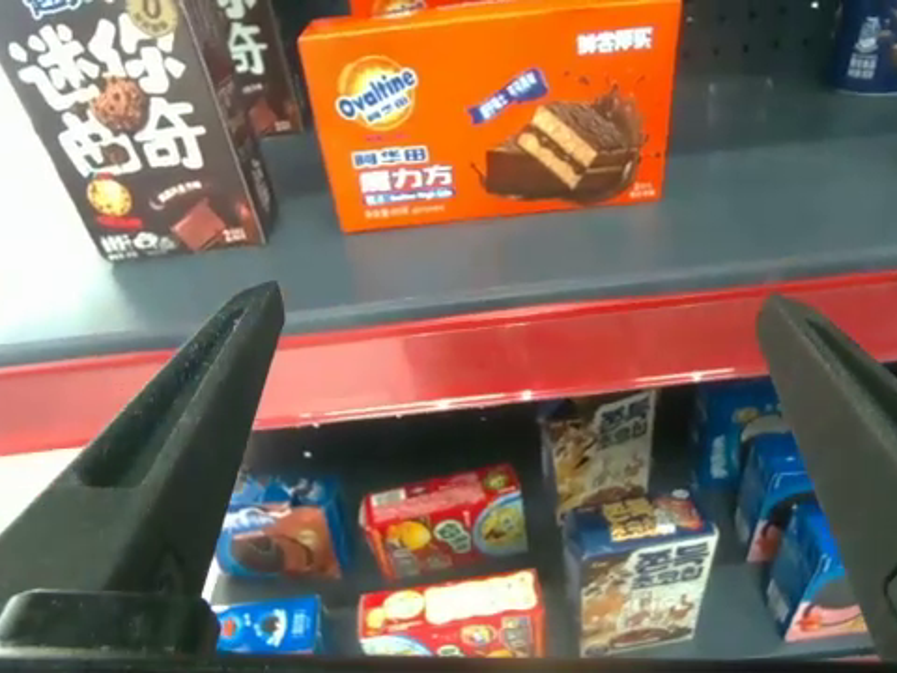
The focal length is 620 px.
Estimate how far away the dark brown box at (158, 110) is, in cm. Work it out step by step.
Actual size ~ 9.5 cm
Endpoints: (44, 139), (238, 90)
Size in the image = sqrt((238 - 44)**2 + (139 - 90)**2) = 200 px
Depth = focal length * actual size / size in the image = 620 * 9.5 / 200 = 29.4 cm
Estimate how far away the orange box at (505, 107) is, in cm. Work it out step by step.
Actual size ~ 17.4 cm
Endpoints: (317, 128), (672, 90)
Size in the image = sqrt((672 - 317)**2 + (128 - 90)**2) = 357 px
Depth = focal length * actual size / size in the image = 620 * 17.4 / 357 = 30.2 cm
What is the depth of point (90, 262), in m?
0.340
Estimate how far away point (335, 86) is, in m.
0.287
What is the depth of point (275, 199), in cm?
35.7
